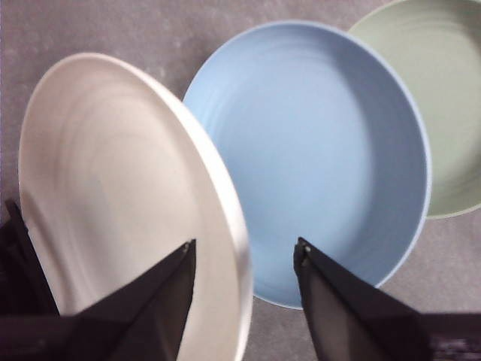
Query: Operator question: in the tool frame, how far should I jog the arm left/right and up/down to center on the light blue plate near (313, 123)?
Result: right 4.9 cm and up 2.4 cm
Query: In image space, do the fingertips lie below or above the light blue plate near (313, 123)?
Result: below
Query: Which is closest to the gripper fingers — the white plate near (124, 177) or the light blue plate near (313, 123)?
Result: closer: the white plate
